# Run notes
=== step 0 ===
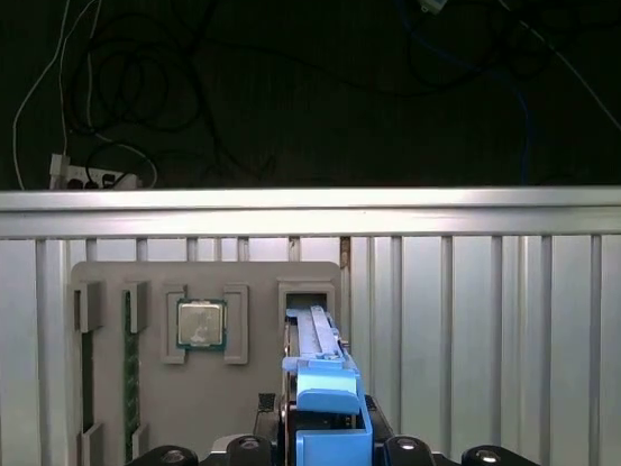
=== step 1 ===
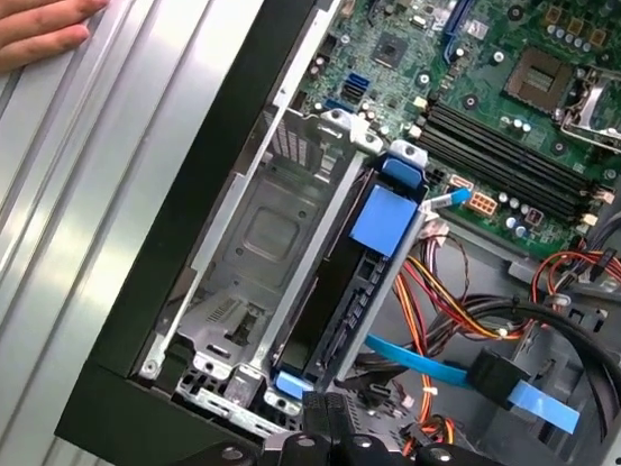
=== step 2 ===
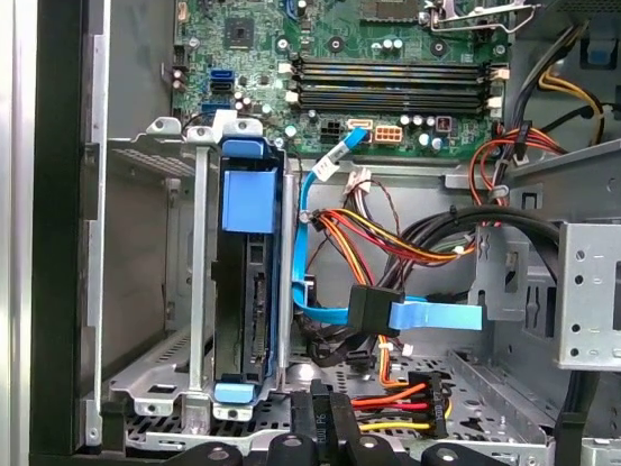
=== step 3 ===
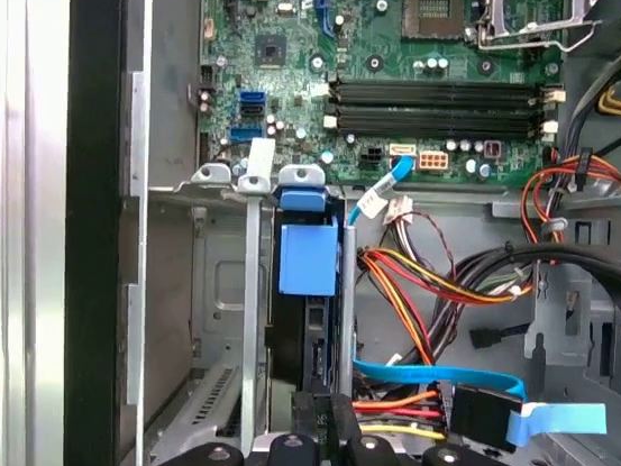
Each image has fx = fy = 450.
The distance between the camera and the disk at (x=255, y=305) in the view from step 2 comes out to 20 cm.
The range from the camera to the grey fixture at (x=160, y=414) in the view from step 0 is 34 cm.
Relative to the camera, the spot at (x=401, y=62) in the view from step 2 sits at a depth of 32 cm.
